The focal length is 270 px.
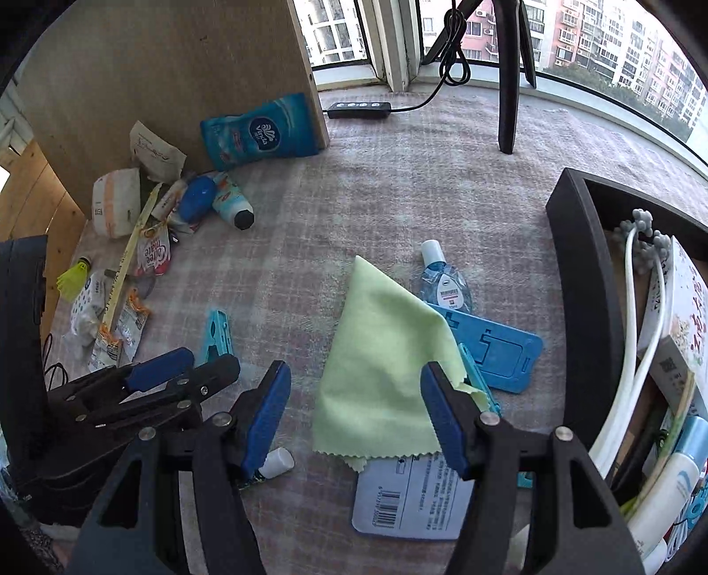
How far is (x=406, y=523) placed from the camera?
10.1cm

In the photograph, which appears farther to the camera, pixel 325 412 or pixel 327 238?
pixel 327 238

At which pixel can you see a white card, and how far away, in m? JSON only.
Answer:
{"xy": [411, 499], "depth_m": 0.106}

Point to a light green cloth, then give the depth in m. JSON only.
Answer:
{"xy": [384, 367], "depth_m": 0.130}

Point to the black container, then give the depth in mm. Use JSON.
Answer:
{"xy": [584, 283], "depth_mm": 120}

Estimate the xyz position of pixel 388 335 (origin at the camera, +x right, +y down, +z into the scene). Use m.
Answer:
(0.017, 0.020, 0.135)

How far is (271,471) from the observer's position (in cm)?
13.3

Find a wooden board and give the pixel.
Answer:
(178,65)

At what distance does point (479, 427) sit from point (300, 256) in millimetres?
163

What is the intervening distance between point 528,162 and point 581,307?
0.143 m

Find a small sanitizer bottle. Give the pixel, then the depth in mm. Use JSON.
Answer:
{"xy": [443, 278], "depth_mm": 152}

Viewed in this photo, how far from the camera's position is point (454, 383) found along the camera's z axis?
11.7cm

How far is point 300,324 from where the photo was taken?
0.579 feet

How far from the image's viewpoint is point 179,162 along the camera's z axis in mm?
229

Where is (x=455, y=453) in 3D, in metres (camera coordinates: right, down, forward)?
(0.031, 0.049, 0.069)

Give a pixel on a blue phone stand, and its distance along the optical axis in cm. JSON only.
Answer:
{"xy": [495, 349], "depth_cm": 13.4}

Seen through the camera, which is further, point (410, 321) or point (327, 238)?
point (327, 238)

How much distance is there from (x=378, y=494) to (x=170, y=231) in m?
0.288

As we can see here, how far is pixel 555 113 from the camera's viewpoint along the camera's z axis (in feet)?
0.689

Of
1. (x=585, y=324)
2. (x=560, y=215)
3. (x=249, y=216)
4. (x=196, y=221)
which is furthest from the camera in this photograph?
(x=196, y=221)

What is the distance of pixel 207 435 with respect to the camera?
2.54 inches

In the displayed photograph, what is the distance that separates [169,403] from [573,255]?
9.56 inches

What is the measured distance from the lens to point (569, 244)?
0.138 m
